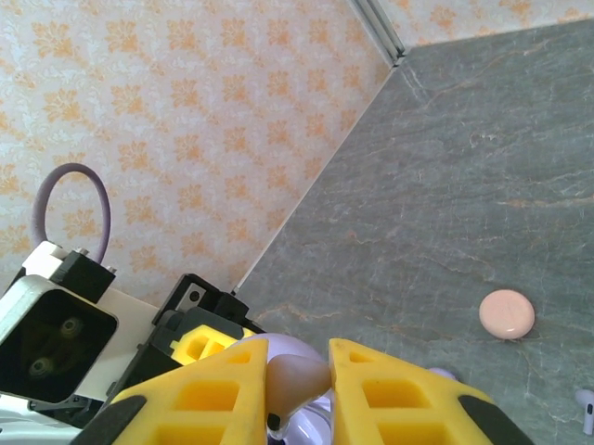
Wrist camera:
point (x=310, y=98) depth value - 30.5 inches
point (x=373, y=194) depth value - 23.7 inches
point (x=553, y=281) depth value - 14.2 inches
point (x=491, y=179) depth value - 18.5 inches
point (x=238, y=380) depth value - 2.7 inches
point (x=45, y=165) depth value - 22.0 inches
